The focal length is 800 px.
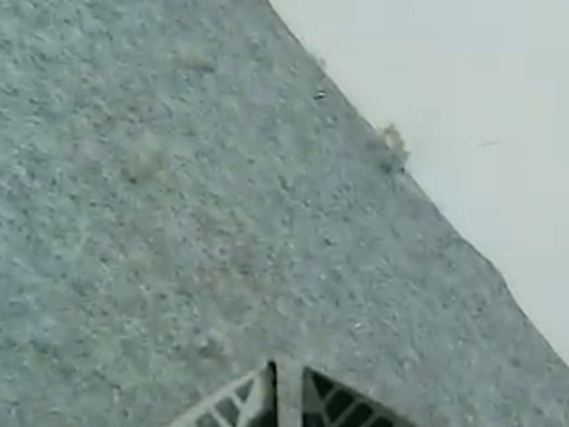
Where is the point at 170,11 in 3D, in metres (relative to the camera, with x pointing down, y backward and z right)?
(-0.099, -0.422, -0.055)

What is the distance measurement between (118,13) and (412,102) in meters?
0.206

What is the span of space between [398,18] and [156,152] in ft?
0.809

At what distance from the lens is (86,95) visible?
1.079 ft

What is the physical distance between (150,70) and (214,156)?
0.166 ft

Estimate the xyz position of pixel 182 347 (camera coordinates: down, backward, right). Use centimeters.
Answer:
(4.2, -25.8, -3.2)

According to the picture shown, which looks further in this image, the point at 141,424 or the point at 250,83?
the point at 250,83

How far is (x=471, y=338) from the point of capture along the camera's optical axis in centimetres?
39.3

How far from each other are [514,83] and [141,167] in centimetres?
25.6

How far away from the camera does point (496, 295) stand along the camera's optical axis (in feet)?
1.419

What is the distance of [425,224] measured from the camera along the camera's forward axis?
435 mm

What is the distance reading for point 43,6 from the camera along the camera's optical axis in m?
0.355

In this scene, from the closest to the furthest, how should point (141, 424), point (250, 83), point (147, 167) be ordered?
point (141, 424)
point (147, 167)
point (250, 83)

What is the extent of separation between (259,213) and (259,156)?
4.2 cm

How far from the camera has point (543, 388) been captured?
40.5 centimetres

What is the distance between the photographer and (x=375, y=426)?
113 mm

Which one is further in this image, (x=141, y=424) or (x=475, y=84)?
(x=475, y=84)

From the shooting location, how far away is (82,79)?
0.336m

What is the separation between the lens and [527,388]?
1.299 feet

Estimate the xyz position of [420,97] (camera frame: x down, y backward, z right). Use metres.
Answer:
(-0.074, -0.516, 0.086)

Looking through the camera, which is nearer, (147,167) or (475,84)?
(147,167)

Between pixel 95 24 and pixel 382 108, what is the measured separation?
0.220 meters

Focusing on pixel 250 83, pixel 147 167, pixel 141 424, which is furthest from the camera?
pixel 250 83
